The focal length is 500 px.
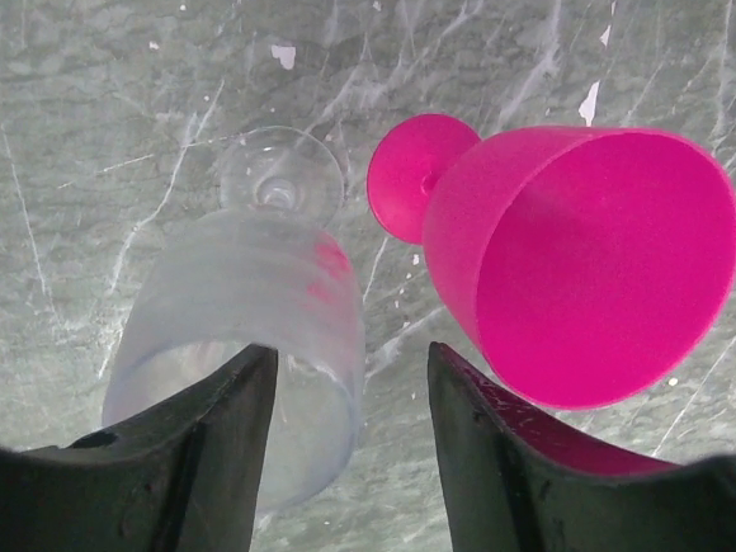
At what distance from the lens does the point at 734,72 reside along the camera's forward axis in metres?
0.305

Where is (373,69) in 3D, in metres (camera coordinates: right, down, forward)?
(0.003, -0.109, 0.263)

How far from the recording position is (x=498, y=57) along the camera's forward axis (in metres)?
0.274

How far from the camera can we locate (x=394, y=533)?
378 mm

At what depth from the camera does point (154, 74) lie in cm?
24.3

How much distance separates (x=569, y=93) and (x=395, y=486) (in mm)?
287

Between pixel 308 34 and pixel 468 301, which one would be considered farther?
pixel 308 34

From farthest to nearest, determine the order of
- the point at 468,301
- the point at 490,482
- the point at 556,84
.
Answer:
the point at 556,84, the point at 468,301, the point at 490,482

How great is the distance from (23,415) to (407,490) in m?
0.260

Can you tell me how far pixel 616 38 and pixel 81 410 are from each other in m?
0.381

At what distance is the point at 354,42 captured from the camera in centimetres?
25.7

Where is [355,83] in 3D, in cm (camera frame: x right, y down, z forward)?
(-0.6, -10.2, 26.3)

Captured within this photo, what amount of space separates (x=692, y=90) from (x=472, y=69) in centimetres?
14.2

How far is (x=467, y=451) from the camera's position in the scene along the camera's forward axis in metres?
0.107

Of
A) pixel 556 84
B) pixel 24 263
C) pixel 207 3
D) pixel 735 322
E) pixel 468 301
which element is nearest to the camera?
pixel 468 301

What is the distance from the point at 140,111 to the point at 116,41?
3.2 centimetres

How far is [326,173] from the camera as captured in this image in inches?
10.86

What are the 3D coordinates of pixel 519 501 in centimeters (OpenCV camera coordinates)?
(2.4, 3.5, 7.7)

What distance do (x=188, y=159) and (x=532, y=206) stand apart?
17.3 cm

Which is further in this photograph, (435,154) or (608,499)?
(435,154)

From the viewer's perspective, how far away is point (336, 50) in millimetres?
256

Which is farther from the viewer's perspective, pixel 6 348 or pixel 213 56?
pixel 6 348

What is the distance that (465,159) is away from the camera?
0.171 metres
